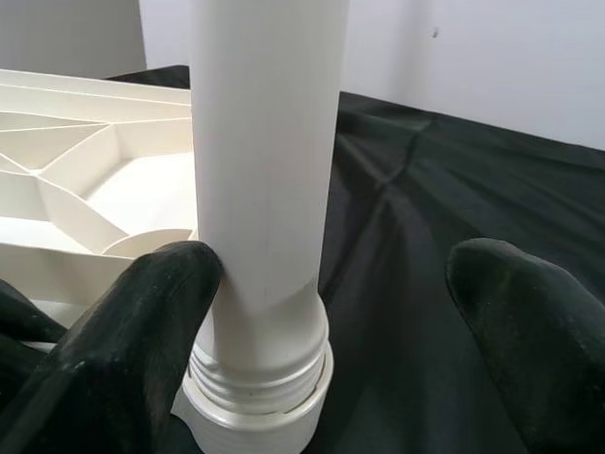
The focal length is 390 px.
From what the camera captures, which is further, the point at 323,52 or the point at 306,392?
the point at 306,392

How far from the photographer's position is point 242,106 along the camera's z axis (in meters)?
0.081

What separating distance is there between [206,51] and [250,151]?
23 mm

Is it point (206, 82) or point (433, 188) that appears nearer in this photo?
point (206, 82)

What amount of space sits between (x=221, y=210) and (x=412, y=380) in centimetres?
12.0

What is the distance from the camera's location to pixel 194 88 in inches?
3.44

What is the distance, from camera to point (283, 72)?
0.259ft

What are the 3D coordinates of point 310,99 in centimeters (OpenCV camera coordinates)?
(0.2, -2.8, 8.4)

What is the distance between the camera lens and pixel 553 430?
2.56 inches

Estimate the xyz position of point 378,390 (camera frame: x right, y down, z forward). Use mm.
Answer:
(31, 68, 162)

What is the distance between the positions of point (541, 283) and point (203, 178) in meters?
0.075

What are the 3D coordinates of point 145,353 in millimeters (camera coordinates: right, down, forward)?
(-24, 19, 60)

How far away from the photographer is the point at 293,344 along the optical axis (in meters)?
0.118

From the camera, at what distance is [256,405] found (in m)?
0.120

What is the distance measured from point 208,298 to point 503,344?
63 millimetres

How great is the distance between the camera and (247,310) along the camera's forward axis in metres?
0.105

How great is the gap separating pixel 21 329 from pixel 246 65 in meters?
0.122

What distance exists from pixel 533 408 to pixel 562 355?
0.045 ft

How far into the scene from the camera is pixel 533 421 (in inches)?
2.74

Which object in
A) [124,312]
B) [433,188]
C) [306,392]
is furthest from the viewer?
[433,188]

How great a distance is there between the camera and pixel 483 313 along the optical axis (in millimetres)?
85

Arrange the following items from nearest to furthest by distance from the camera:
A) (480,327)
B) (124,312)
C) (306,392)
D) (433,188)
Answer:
(124,312) → (480,327) → (306,392) → (433,188)

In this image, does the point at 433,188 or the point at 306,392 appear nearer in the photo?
the point at 306,392
